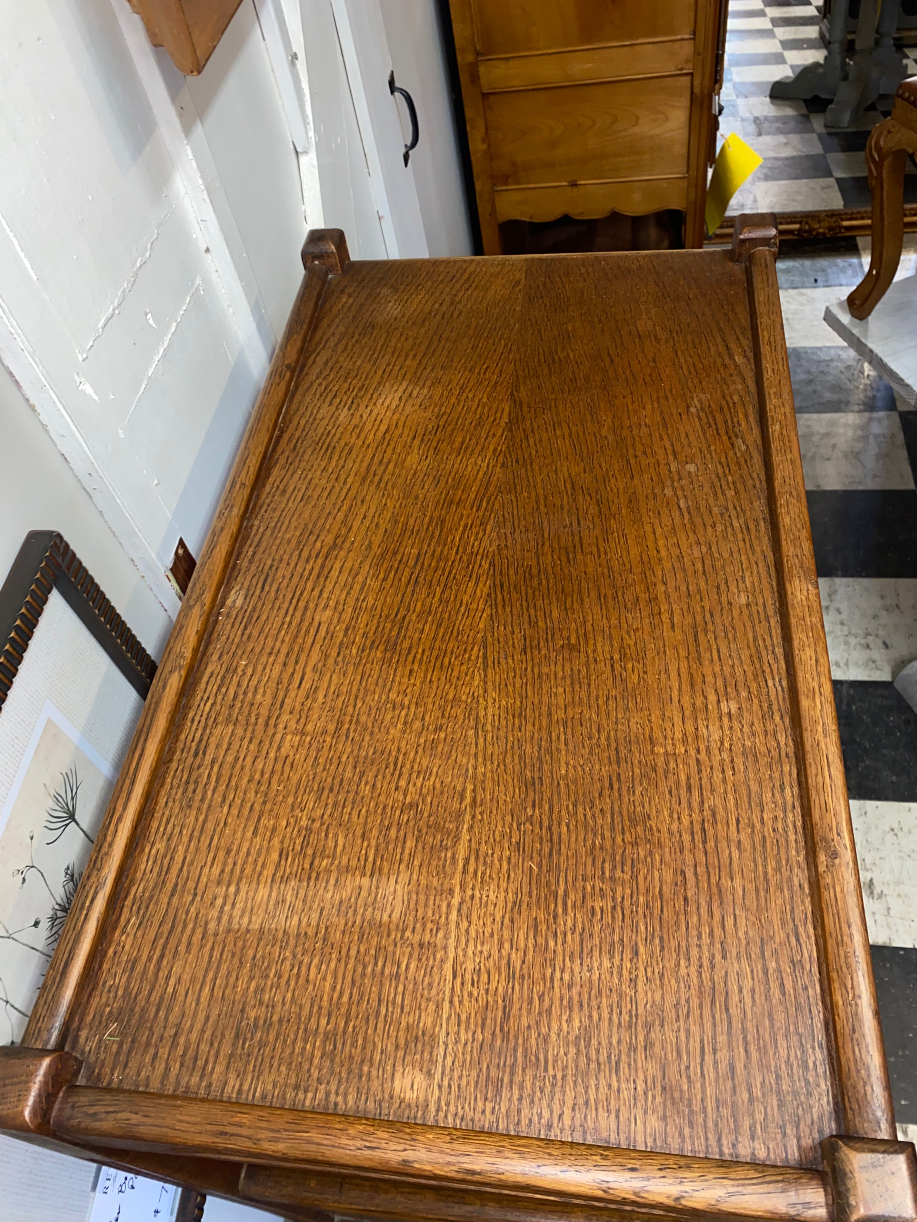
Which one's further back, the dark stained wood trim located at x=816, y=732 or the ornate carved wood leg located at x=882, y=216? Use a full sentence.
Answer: Of the dark stained wood trim located at x=816, y=732 and the ornate carved wood leg located at x=882, y=216, the more remote from the camera is the ornate carved wood leg.
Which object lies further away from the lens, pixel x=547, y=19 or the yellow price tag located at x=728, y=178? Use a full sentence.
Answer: Of pixel x=547, y=19 and the yellow price tag located at x=728, y=178, the one sitting further away is pixel x=547, y=19.
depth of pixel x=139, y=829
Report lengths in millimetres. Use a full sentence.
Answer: In camera coordinates, pixel x=139, y=829 has a depth of 838 millimetres.
